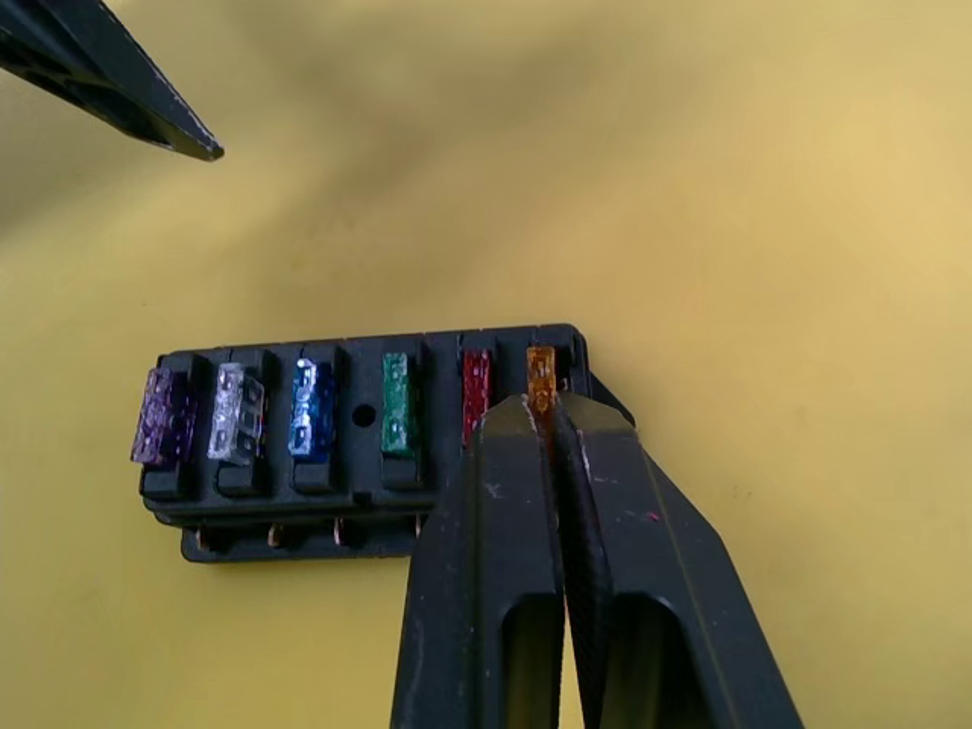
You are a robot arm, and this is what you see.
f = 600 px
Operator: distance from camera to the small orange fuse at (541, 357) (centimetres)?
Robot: 11.1cm
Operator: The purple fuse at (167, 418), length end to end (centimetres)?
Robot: 2.0cm
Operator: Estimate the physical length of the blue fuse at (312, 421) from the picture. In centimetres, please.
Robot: 2.2cm
